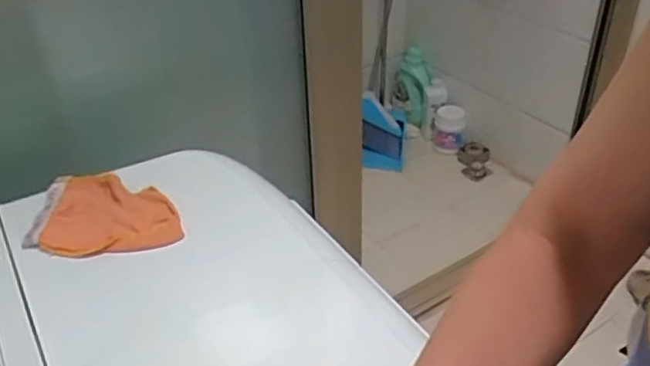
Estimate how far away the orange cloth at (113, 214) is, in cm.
66.8
